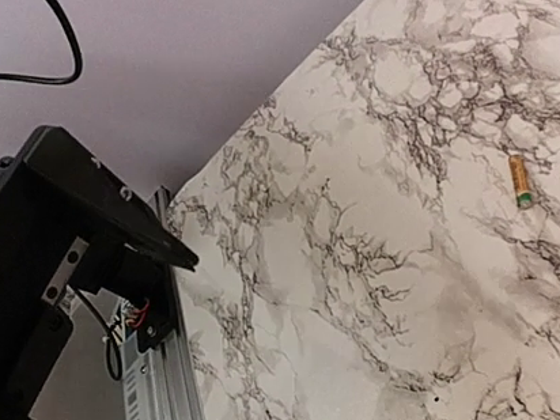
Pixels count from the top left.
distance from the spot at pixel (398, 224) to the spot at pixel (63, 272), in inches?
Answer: roughly 10.4 in
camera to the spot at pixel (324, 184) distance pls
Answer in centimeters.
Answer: roughly 46.9 cm
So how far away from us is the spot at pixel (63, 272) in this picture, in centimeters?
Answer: roughly 19.2 cm
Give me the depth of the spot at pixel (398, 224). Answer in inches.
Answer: roughly 14.7 in
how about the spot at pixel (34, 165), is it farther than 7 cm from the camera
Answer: yes
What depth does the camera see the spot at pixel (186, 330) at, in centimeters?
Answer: roughly 50.2 cm
